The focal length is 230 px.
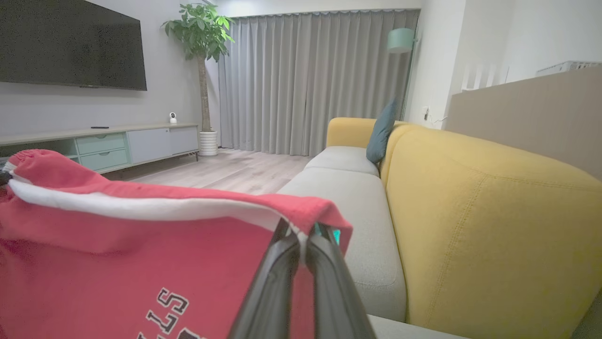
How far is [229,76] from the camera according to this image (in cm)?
395.0

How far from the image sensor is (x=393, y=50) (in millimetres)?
2852

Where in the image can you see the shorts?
(117, 263)

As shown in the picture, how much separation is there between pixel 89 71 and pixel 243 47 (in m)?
2.35

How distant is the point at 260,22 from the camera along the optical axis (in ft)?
11.79

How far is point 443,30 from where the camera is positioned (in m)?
1.80

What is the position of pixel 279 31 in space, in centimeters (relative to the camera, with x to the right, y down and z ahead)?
(-33.2, -244.1, 355.9)

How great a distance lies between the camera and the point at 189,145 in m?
3.03

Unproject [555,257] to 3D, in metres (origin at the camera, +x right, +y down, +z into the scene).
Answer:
(0.464, 0.126, 0.396)

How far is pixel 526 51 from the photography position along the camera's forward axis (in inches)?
46.27

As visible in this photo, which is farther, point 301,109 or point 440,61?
point 301,109

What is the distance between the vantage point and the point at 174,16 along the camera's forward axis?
2.94 meters

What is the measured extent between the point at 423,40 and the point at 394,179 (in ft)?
7.67

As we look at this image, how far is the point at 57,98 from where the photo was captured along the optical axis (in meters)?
1.90

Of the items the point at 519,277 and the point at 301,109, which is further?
the point at 301,109

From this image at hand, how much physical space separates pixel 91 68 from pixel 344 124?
8.533 ft

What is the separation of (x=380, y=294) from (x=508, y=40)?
69.15 inches
